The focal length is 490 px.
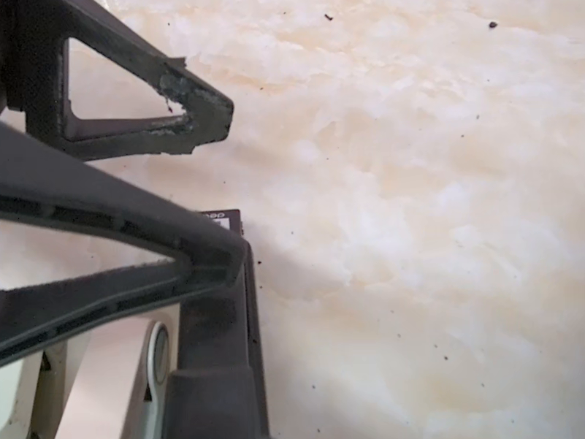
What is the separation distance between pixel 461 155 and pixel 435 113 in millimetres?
33

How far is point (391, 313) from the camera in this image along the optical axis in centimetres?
22.5

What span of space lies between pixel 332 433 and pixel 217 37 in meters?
0.255

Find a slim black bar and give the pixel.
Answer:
(221, 309)

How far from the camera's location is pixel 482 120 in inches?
11.59

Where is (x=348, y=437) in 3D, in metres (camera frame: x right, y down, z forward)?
(0.019, 0.076, 0.196)

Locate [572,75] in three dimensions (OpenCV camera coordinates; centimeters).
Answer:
(16.1, -8.0, 31.7)

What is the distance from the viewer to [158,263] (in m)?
0.117

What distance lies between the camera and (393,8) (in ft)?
1.183

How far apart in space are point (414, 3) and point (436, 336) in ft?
0.787

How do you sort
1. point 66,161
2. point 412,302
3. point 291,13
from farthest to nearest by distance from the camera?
point 291,13 → point 412,302 → point 66,161

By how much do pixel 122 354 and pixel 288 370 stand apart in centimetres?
6.9

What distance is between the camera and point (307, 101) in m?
0.303

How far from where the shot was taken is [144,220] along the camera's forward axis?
0.331ft

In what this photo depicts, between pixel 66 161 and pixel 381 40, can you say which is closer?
pixel 66 161

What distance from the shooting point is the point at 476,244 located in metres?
0.246

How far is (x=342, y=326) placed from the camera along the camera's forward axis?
22.0 centimetres

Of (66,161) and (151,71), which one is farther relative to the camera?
(151,71)
